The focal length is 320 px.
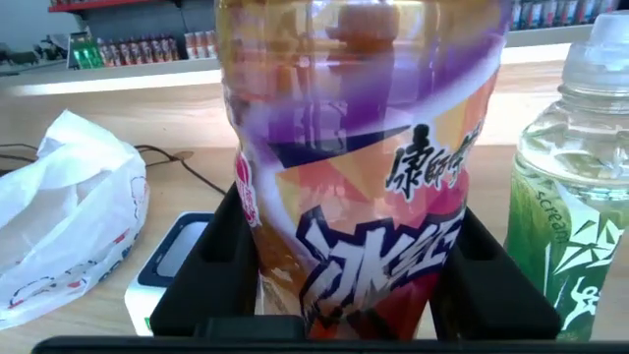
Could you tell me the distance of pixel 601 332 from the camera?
248 millimetres

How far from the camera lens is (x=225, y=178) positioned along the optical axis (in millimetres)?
538

